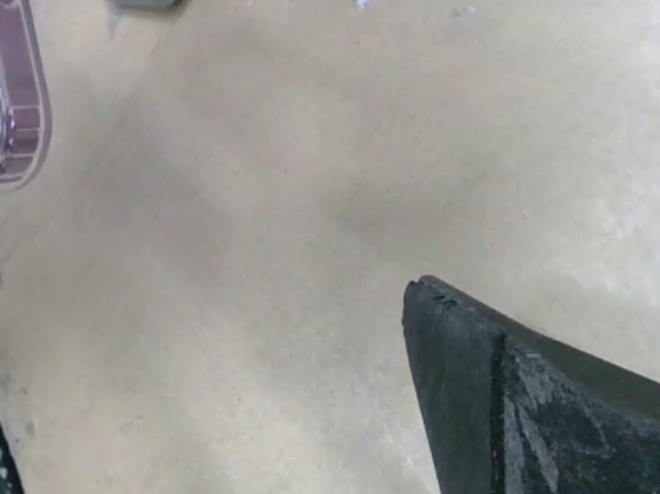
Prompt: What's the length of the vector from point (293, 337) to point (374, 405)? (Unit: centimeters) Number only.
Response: 3.3

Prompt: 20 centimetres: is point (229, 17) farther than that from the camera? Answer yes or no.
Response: yes

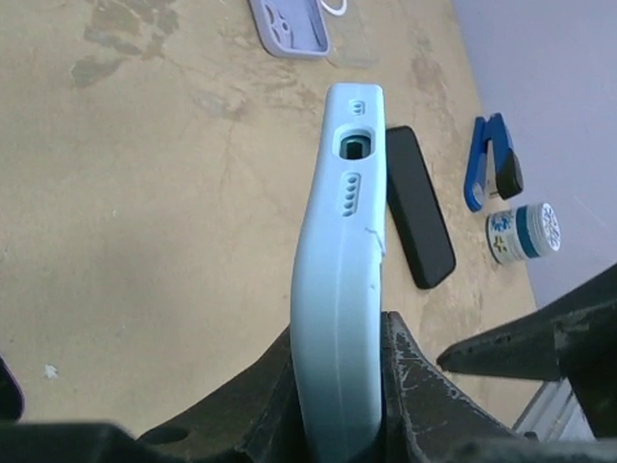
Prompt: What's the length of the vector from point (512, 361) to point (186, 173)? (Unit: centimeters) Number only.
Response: 21.1

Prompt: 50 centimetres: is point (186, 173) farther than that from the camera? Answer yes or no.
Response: no

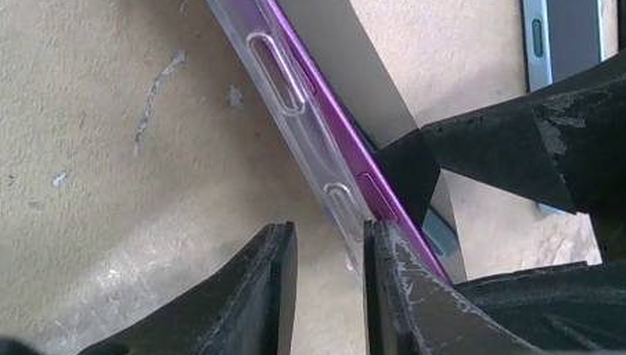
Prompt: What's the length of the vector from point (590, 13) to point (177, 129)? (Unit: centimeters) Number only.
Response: 25.7

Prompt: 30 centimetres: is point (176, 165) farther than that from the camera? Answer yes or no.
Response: no

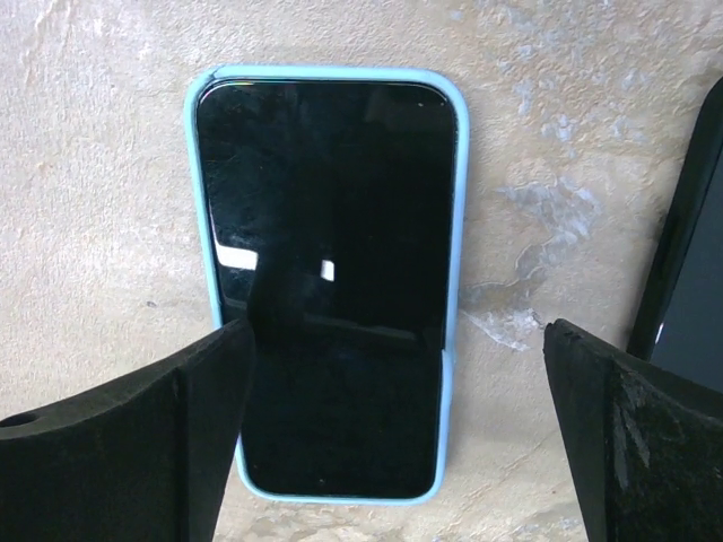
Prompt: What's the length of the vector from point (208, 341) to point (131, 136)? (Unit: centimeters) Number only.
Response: 6.8

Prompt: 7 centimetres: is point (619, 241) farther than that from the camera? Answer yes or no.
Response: yes

